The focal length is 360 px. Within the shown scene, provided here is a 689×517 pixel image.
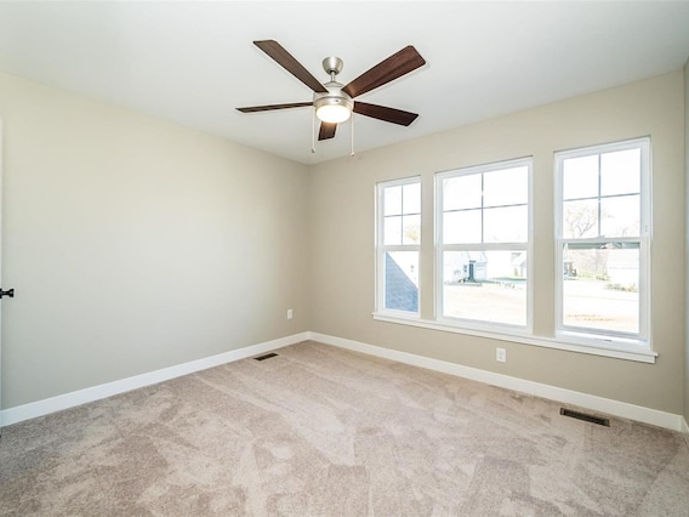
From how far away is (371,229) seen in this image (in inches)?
170

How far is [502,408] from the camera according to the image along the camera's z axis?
2.82 m

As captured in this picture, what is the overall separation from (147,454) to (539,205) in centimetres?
350

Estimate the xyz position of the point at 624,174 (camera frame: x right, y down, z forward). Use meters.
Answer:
(2.21, -0.67, 2.75)

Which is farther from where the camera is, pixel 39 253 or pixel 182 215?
pixel 182 215

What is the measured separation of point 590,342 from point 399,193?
2.39 meters

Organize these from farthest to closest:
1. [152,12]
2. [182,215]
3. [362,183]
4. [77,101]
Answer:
[362,183] → [182,215] → [77,101] → [152,12]

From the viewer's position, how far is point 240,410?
9.33 ft

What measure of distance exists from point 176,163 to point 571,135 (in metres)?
3.62

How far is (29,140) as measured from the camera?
277cm

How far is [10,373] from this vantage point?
2.68 m

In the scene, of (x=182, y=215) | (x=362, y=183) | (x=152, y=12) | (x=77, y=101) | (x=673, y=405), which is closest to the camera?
(x=152, y=12)

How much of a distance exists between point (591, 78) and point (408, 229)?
2.11 m

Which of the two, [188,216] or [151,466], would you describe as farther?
[188,216]

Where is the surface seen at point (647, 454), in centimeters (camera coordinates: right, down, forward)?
(192, 124, 220)

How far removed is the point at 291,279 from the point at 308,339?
2.87 feet

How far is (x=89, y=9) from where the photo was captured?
6.74 feet

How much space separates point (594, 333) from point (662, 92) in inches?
73.7

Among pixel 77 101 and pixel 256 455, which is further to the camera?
pixel 77 101

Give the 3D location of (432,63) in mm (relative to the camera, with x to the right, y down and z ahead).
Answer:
(618, -1364, 2475)

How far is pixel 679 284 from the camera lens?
8.11 feet

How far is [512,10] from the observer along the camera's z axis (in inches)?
77.9

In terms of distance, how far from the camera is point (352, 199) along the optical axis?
177 inches
